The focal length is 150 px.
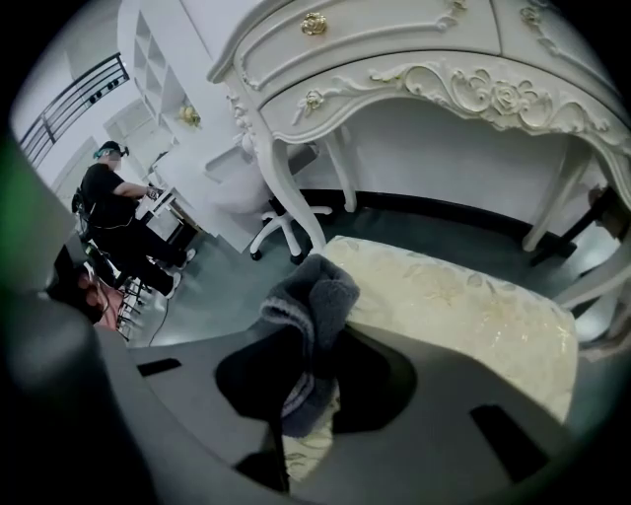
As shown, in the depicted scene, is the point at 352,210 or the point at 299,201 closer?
the point at 299,201

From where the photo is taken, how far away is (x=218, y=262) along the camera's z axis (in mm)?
1048

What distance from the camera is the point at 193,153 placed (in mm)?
588

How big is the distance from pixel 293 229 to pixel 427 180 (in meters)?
0.726

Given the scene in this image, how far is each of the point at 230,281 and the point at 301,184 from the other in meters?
0.809

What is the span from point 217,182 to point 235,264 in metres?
0.541

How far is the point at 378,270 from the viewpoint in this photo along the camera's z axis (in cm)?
13.3

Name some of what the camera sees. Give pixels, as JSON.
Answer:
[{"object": "white carved dressing table", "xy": [424, 69]}, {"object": "patterned seat", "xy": [463, 311]}]

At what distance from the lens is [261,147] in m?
0.310

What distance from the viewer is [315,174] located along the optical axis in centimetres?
84.2

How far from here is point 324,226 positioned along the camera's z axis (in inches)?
33.89

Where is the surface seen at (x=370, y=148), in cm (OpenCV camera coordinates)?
(22.3, -44.1, 56.1)

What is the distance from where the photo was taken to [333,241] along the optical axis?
18.5 centimetres

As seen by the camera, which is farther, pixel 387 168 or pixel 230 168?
pixel 230 168

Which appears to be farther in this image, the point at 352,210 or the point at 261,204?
the point at 352,210

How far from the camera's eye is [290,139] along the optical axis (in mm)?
242

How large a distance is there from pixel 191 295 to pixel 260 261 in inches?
29.85

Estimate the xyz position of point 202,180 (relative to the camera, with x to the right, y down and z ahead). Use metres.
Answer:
(-0.660, -0.386, 0.674)
